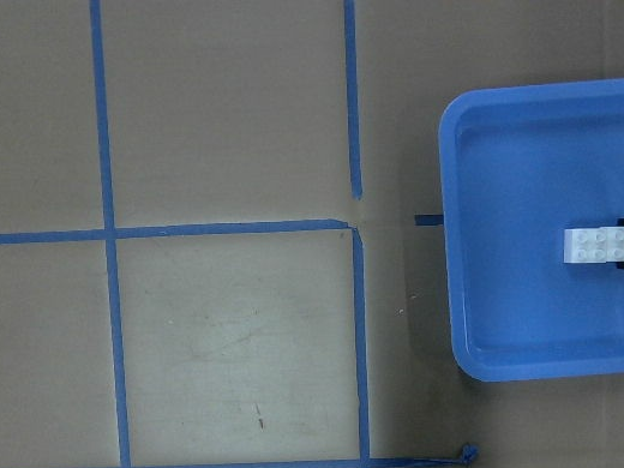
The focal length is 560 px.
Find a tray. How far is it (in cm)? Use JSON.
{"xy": [541, 161], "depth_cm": 53.1}
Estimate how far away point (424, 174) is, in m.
0.534
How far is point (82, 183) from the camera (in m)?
0.539
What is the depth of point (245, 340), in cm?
55.0
